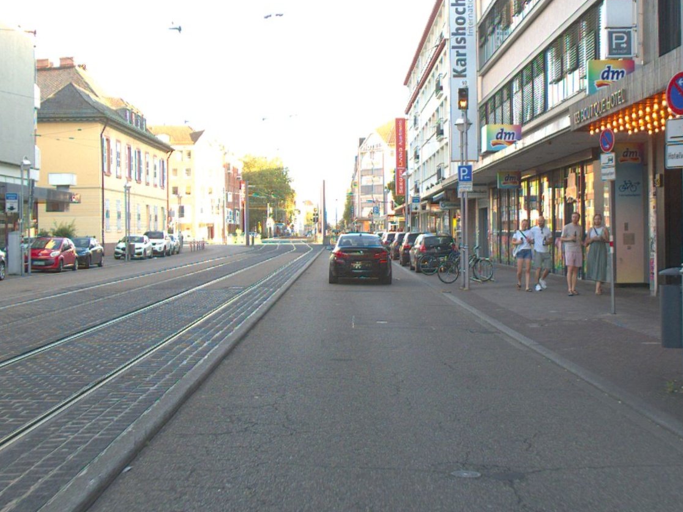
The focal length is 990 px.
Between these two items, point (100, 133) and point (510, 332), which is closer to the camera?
point (510, 332)

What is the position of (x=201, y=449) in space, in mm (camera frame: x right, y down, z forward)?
(-989, 1299, 7044)

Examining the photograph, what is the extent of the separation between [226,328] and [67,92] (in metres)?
57.9

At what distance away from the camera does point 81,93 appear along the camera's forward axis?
69.2 metres

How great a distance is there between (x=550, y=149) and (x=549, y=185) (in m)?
7.82

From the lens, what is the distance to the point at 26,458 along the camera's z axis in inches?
256

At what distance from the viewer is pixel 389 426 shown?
7.76 meters

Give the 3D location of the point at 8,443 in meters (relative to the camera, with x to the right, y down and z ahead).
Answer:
(-2.35, 1.26, 7.08)

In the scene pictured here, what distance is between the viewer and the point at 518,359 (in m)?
12.1

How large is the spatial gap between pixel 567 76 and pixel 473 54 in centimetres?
1819

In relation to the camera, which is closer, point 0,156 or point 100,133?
point 0,156

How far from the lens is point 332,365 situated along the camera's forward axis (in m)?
11.4

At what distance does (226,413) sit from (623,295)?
14977 millimetres

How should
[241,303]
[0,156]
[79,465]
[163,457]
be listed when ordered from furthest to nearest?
[0,156], [241,303], [163,457], [79,465]

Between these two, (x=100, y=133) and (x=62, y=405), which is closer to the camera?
(x=62, y=405)

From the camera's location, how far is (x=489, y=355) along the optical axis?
1257cm

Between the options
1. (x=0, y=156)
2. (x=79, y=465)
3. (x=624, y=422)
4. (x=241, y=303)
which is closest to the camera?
(x=79, y=465)

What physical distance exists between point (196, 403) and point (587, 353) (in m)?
5.63

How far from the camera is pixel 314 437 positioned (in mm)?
7499

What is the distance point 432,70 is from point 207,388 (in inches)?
2494

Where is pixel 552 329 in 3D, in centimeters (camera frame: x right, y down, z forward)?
(334, 110, 1556)

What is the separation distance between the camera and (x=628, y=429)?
7.74 m

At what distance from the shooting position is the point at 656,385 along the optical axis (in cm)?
981
